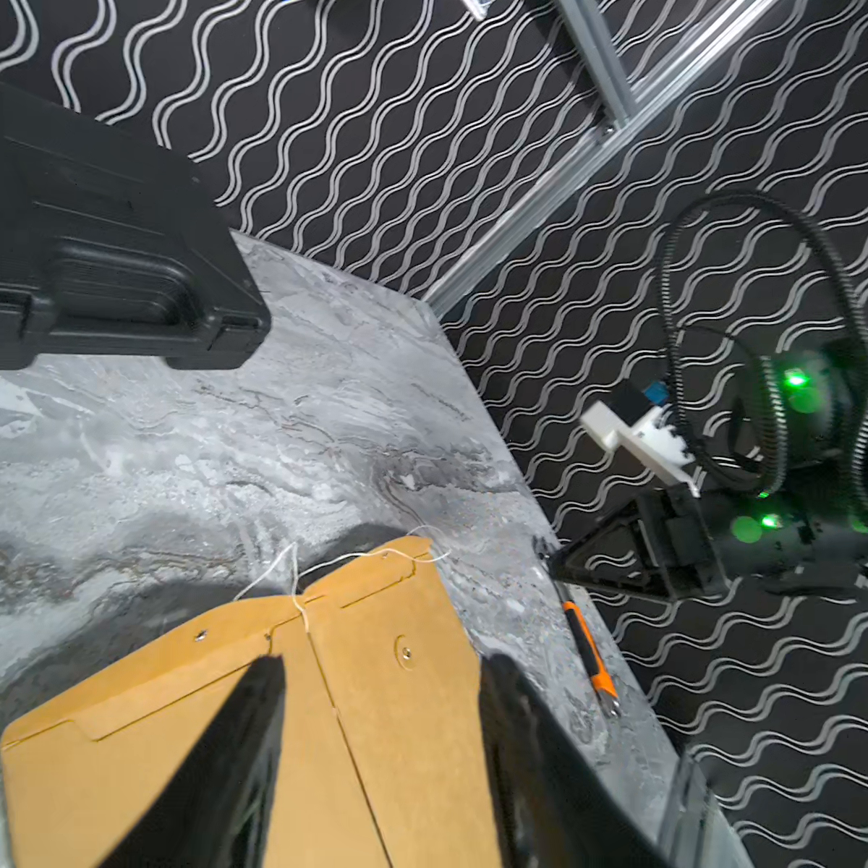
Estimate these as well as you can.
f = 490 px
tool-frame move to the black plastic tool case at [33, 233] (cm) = 19 left, 5 up, 22 forward
